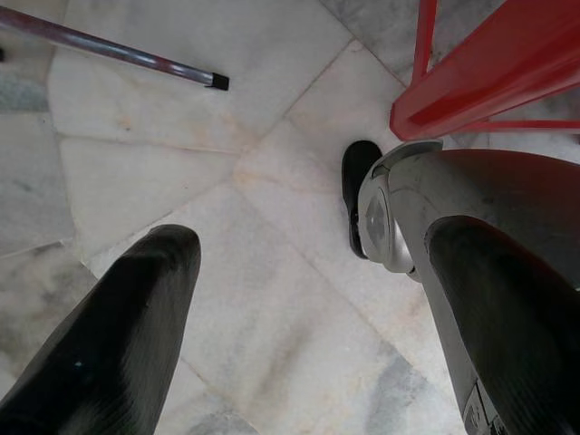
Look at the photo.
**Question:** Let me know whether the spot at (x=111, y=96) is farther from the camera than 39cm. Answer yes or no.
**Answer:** Yes.

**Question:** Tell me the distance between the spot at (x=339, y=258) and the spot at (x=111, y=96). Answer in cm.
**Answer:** I get 46.6cm.

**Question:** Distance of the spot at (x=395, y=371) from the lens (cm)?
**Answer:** Roughly 65.1cm from the viewpoint.

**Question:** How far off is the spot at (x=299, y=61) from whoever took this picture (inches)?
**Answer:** I'd say 23.2in.

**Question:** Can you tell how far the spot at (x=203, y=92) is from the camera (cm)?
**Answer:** 60.5cm or so.

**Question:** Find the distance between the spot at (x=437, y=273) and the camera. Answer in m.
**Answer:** Roughly 0.100m.

